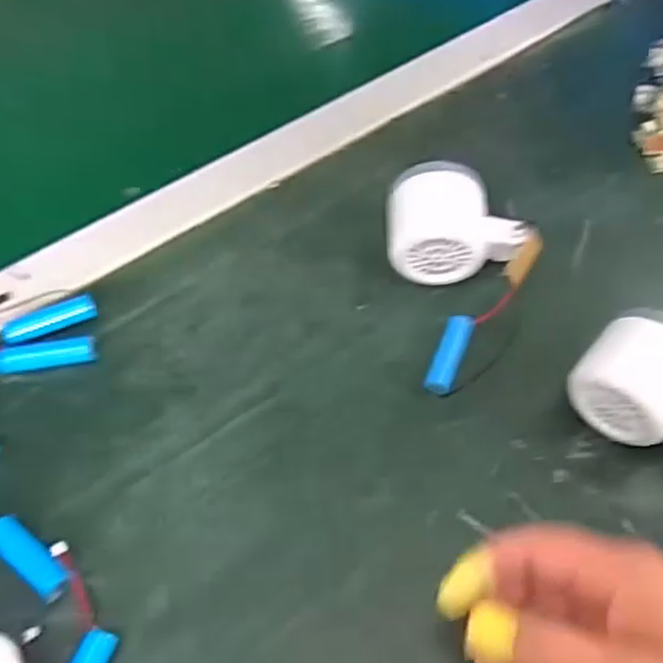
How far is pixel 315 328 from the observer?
1.350 ft

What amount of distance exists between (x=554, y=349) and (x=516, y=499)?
0.322 feet

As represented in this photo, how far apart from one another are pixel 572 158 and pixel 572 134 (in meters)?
0.025

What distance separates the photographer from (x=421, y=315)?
41.3 centimetres

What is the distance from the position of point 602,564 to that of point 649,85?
0.410 meters

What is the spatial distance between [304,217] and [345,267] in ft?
0.161

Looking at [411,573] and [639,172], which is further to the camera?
[639,172]

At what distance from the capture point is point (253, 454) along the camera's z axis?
375 millimetres

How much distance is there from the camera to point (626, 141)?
0.481 meters

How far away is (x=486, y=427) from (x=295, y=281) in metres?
0.151

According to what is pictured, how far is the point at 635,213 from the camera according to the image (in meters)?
0.443

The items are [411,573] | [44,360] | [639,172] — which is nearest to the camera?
[411,573]

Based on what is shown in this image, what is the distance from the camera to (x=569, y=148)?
486 millimetres

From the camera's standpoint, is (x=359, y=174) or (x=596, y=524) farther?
(x=359, y=174)

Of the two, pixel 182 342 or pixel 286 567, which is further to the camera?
pixel 182 342

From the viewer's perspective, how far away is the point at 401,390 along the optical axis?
38.7 centimetres

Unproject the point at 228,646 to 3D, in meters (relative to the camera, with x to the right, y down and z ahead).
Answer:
(-0.050, 0.154, 0.323)

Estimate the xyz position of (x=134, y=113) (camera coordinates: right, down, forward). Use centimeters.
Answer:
(-23.3, -26.0, 85.6)

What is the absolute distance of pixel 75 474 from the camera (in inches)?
14.92

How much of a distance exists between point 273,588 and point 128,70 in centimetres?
68.0

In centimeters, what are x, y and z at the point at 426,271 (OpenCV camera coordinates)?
(5.9, -3.6, 40.8)

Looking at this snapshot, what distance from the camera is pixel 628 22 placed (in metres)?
0.543

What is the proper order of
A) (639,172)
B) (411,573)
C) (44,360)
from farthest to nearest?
1. (639,172)
2. (44,360)
3. (411,573)
